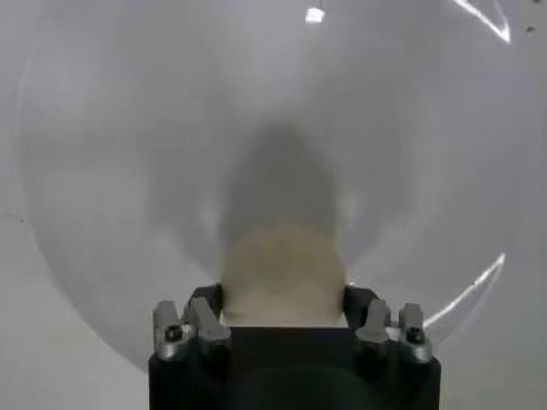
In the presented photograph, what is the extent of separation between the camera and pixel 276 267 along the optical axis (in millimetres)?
224

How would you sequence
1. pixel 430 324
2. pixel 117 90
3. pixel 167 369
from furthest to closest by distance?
1. pixel 430 324
2. pixel 117 90
3. pixel 167 369

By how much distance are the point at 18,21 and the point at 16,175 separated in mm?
98

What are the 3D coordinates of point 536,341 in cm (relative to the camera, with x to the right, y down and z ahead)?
(19.2, 10.0, 27.2)

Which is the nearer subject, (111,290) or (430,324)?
(111,290)

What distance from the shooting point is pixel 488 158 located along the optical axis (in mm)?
255

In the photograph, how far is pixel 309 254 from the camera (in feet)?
0.743

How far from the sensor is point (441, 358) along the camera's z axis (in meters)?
0.266

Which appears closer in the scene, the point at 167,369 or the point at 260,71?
the point at 167,369

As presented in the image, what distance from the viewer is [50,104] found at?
0.220 metres

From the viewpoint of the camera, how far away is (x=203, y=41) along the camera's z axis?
237 mm

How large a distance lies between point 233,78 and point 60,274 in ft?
0.555

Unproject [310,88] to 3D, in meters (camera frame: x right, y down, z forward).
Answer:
(0.024, -0.077, 0.246)

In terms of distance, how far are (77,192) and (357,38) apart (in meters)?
0.206

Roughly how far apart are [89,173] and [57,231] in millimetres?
41

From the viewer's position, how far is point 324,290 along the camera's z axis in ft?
0.730

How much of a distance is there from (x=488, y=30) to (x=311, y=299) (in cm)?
20.6

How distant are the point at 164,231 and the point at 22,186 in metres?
0.090

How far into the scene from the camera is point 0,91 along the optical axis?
23.3 cm

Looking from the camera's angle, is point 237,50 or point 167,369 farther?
point 237,50

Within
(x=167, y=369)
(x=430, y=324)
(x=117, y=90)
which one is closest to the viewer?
(x=167, y=369)

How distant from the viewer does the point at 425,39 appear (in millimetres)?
246

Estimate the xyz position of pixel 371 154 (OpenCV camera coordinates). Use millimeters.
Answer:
(66, -34, 252)
